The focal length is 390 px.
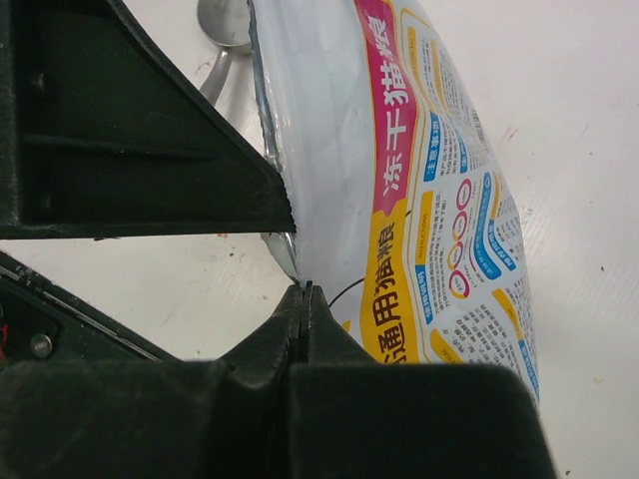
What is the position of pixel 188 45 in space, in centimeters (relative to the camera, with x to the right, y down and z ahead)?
(-15.1, -22.1, 43.8)

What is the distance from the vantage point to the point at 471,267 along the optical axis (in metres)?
0.229

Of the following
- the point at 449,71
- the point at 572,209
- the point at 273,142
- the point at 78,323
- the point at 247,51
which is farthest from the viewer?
the point at 78,323

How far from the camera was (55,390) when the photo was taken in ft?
0.107

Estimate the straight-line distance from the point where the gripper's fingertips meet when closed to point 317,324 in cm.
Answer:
4.7

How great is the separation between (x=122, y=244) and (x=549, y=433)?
0.510 m

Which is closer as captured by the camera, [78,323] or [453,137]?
[453,137]

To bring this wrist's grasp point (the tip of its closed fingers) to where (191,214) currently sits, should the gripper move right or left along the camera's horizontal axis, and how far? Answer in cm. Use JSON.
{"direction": "left", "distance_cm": 3.4}

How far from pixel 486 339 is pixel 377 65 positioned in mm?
158

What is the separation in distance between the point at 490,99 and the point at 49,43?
38.6 centimetres

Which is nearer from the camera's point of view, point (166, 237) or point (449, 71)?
point (449, 71)

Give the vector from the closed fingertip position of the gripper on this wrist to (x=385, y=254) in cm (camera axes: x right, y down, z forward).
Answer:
(3.3, -1.4, 1.9)

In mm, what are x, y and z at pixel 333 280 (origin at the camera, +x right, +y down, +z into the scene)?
(4, 15, 147)

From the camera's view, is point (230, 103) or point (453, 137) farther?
point (230, 103)

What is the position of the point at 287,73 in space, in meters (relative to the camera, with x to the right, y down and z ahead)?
(-0.011, -0.054, 0.124)

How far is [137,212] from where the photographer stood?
11.3cm

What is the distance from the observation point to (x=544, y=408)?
0.393 metres

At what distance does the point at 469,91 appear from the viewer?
39.0 cm

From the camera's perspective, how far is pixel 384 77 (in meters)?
0.147

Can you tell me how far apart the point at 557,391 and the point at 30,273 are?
0.619 m

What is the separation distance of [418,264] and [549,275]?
0.882 feet

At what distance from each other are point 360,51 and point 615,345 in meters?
0.402

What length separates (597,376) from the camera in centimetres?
38.4

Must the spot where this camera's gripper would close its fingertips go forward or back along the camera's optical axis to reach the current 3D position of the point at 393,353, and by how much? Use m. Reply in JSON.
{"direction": "forward", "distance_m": 0.027}

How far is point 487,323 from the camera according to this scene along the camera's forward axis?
223 mm

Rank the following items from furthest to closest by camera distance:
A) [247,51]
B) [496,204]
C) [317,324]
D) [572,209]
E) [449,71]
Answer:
[247,51] > [572,209] > [496,204] > [449,71] > [317,324]

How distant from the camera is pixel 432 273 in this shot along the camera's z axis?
19.9cm
